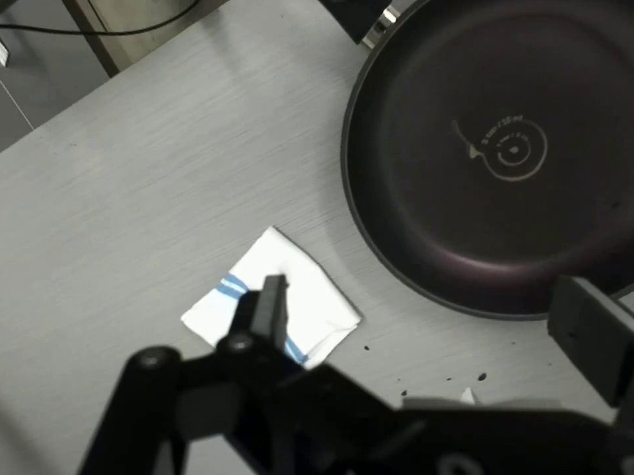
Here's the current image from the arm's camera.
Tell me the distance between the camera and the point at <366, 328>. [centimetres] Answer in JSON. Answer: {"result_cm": 55}
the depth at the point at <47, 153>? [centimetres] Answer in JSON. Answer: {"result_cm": 54}
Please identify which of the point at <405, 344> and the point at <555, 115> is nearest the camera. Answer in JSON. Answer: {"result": "point at <555, 115>"}
